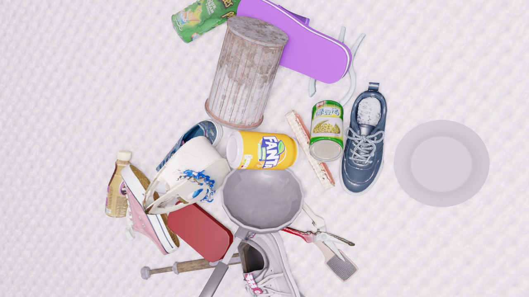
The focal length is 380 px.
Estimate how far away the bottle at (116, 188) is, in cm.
96.1
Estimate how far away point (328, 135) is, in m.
0.737
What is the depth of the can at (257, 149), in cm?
80.2
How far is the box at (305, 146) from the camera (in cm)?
81.2
